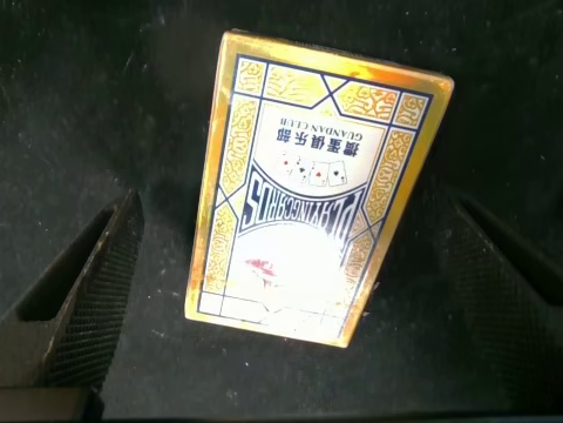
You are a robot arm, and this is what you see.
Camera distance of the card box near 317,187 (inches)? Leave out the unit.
4.6
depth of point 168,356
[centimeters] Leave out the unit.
15.8
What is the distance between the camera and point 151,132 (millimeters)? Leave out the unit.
119
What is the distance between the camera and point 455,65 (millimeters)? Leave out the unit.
112
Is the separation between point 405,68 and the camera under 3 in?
no
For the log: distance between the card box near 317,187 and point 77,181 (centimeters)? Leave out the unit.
8.2
